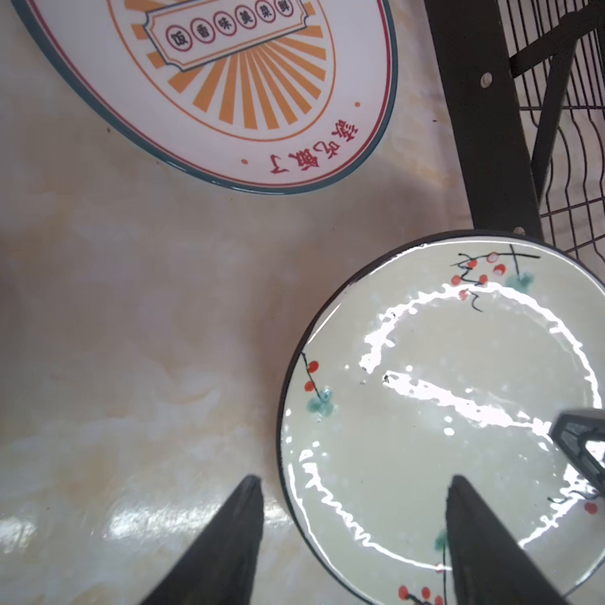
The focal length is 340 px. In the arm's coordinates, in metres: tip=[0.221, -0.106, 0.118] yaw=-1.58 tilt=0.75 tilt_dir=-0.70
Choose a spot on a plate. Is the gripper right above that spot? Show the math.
Plate: pixel (447, 407)
Spot straight below the gripper: (246, 417)
Gap right in the image ≈ 0.091 m
Gap up in the image ≈ 0.005 m
Image right, in the arm's axes = (cos(yaw), sin(yaw)) = (cos(-1.58), sin(-1.58)) = (-0.009, -1.000)
Image up, in the arm's axes = (-sin(yaw), cos(yaw)) = (1.000, -0.009)
Move = gap right × image right + gap up × image up = 0.091 × (-0.009, -1.000) + 0.005 × (1.000, -0.009) = (0.004, -0.091) m
Target = tip + move = (0.221, -0.106) + (0.004, -0.091) = (0.225, -0.197) m
Length of the move = √(0.004² + (-0.091)²) = 0.091 m
Lined up (within 0.02 m)? 0.091 ≥ 0.02, so no
